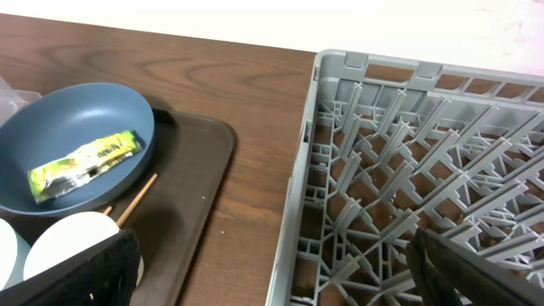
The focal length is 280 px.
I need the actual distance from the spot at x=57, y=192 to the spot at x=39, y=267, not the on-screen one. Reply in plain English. The Euclidean distance from the spot at x=57, y=192 to the spot at x=39, y=267 measures 0.147 metres.
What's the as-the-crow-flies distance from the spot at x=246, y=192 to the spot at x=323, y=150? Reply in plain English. The 3D distance between the spot at x=246, y=192 and the spot at x=323, y=150 comes to 0.122 metres.
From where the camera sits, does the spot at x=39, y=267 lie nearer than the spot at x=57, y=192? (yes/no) yes
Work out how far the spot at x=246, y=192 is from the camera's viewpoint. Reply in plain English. The camera is separated from the spot at x=246, y=192 by 0.363 metres.
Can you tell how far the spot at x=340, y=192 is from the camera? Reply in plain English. Measured from the camera, the spot at x=340, y=192 is 0.349 metres away.
